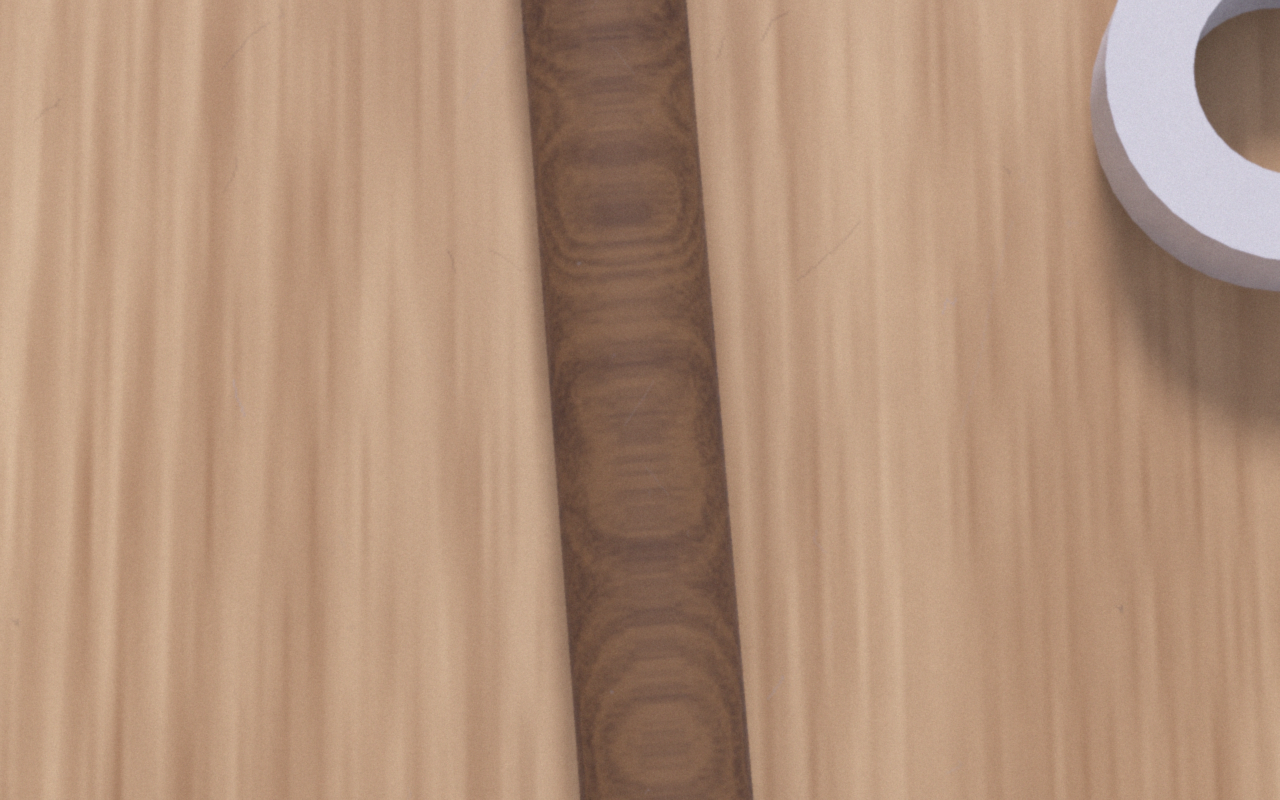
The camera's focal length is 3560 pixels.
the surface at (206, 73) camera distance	21.7 inches
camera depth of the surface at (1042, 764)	20.8 inches
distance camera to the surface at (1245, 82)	21.6 inches
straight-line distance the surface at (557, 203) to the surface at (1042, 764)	4.3 inches
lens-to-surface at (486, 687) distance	20.9 inches
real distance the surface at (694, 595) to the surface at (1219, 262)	3.8 inches
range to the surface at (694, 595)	20.1 inches
